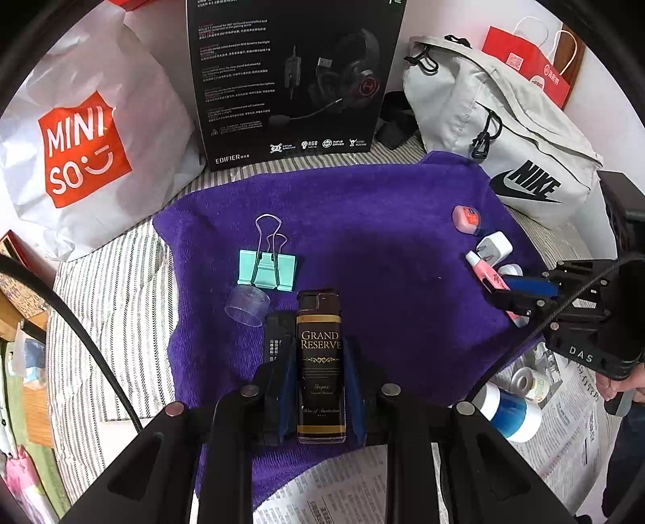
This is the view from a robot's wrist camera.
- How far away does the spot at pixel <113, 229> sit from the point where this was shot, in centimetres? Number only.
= 18.3
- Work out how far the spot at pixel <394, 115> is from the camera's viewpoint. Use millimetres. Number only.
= 310
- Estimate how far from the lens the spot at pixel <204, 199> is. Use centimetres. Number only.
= 18.4
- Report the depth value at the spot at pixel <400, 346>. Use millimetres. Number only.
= 167
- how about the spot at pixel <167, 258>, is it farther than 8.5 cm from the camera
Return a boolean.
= True
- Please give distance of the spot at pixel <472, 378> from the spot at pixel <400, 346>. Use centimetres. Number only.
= 7.0
